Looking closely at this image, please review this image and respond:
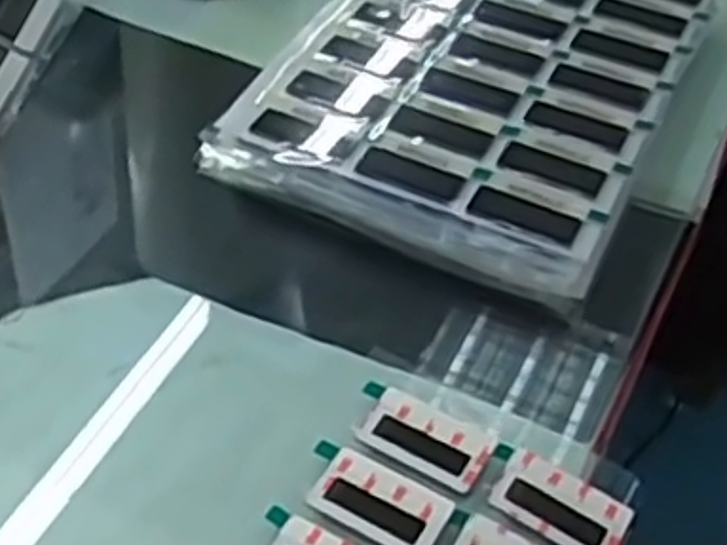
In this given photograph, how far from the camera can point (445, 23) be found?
0.671 metres

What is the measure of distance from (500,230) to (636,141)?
0.355ft

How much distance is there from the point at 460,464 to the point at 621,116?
0.248m

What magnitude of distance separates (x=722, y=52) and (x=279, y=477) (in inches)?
17.71

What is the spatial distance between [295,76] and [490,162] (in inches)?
4.78

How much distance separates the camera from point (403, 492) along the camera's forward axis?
46.7 cm

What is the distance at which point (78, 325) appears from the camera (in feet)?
1.694

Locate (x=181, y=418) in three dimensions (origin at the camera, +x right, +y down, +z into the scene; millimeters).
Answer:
(-80, 64, 482)

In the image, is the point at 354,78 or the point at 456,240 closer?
the point at 456,240

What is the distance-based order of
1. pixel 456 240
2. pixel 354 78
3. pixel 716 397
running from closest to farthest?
pixel 456 240 → pixel 354 78 → pixel 716 397

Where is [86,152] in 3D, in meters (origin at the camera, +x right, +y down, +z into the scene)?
(-0.385, -0.166, 1.530)

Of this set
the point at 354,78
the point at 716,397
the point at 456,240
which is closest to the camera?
the point at 456,240

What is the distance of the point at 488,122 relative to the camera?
2.025 feet

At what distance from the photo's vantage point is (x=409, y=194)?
0.567m

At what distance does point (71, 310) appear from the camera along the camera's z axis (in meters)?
0.521

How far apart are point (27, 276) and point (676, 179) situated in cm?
122.1

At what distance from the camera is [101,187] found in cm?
158.2

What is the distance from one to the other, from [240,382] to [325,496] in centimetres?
7.2

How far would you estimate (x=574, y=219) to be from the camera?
22.52 inches

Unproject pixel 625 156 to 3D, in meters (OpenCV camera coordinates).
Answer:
(0.137, -0.061, 0.609)

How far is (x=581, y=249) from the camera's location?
0.557 metres
